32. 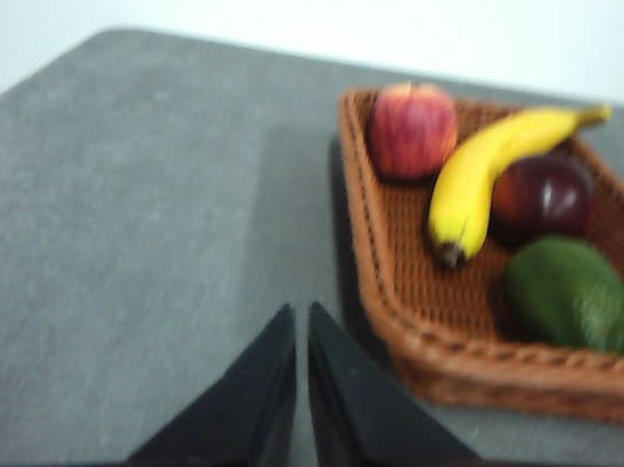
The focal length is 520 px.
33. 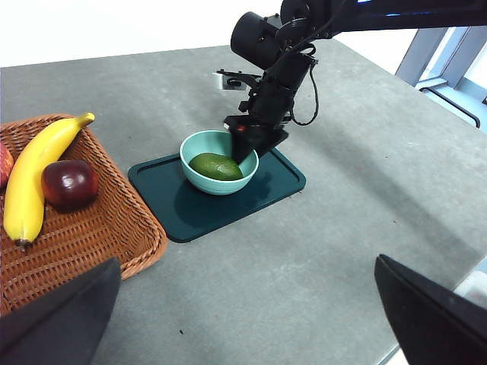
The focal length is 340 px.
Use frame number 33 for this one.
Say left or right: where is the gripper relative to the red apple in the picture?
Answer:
right
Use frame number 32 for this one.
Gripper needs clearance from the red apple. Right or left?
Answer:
left
